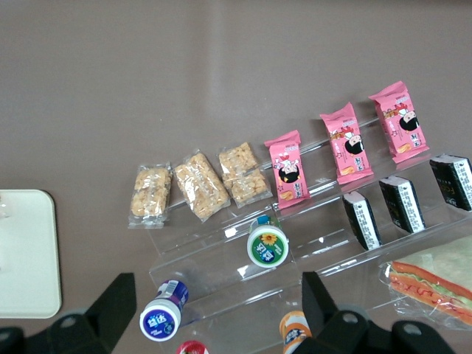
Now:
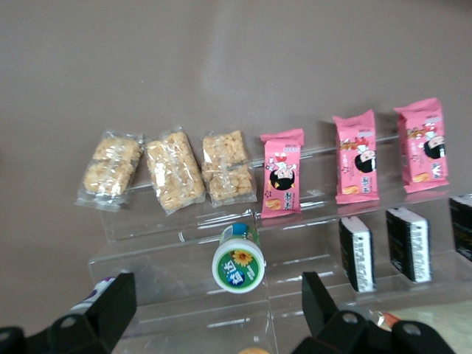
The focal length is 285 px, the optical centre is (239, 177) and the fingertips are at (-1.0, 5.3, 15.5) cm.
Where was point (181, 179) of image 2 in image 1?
[207, 191]
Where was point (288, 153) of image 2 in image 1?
[289, 152]
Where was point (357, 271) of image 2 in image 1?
[363, 234]
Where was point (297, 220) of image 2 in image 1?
[309, 204]
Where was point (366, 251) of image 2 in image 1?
[366, 215]
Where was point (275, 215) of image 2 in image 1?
[290, 204]
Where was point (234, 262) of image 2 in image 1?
[264, 243]
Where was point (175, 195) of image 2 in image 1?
[206, 204]
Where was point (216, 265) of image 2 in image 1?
[250, 249]
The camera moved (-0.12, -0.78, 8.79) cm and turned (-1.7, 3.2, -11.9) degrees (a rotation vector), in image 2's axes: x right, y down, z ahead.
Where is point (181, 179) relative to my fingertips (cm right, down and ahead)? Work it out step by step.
In image 1: (207, 191)
Lens distortion: small
Without the rotation = (207, 191) rotated by (1.7, -3.2, 11.9) degrees = (190, 174)
Shift in x = 190 - 181 = 9 px, too small to triangulate
Depth by eye ≈ 40.9 cm
Right of the camera = (x - centre x) * depth / focal length = (181 - 239) * 40.9 / 285 = -8.3 cm
Down from the camera = (y - centre y) * depth / focal length = (179 - 177) * 40.9 / 285 = 0.3 cm
Offset = (right, down, depth) - fingertips = (-8.3, 0.3, 40.9) - (-1.0, 5.3, 15.5) = (-7.3, -5.0, 25.4) cm
Would closing now pinch that exact spot? no
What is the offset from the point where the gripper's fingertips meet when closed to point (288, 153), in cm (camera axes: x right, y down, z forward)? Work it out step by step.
In image 1: (289, 152)
Lens distortion: small
Without the rotation = (289, 152) rotated by (1.7, -3.2, 11.9) degrees = (278, 153)
Shift in x = 278 - 288 = -10 px
Pixels from centre = 278 - 239 = 39 px
Depth = (focal length * move right - pixels from centre * move ahead) / shift = (285 * (-0.12) - 39 * 8.79) / (-10) = (-34.2 - 342.81) / (-10) = -377.01 / (-10) = 37.7 cm
Right of the camera = (x - centre x) * depth / focal length = (288 - 239) * 37.7 / 285 = 6.5 cm
Down from the camera = (y - centre y) * depth / focal length = (153 - 177) * 37.7 / 285 = -3.2 cm
Offset = (right, down, depth) - fingertips = (6.5, -3.2, 37.7) - (-1.0, 5.3, 15.5) = (7.5, -8.5, 22.2) cm
Would closing now pinch that exact spot? no
